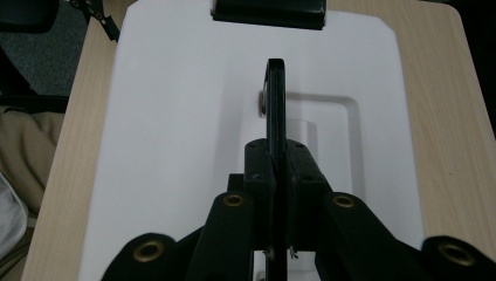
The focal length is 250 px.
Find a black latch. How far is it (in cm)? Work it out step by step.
Position in the image: (300, 14)
Opposite edges: (212, 15), (324, 15)
Apparent span = 324 − 212 = 112 px
Physical span ≈ 6.5 cm
Distance from the camera = focal length × physical span ÷ apparent span = 250 × 6.5 ÷ 112 = 14.5 cm
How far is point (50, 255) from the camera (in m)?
0.271
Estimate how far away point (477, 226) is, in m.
0.338
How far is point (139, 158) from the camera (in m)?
0.141
